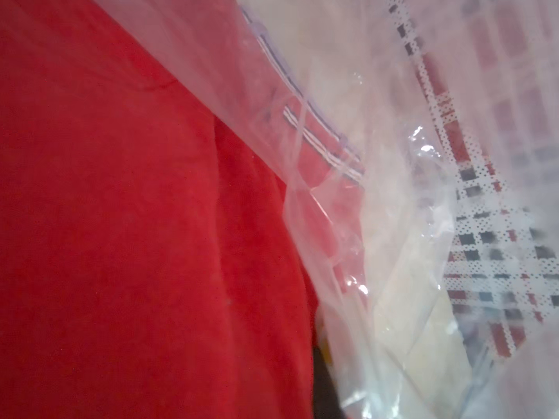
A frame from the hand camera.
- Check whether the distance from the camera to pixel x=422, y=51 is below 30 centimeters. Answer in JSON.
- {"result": false}
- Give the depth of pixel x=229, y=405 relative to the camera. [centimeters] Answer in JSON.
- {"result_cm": 8.4}
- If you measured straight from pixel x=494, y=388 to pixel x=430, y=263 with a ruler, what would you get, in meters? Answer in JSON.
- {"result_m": 0.277}
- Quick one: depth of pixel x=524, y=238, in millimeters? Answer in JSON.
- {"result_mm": 415}
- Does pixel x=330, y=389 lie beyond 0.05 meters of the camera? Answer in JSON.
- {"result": true}
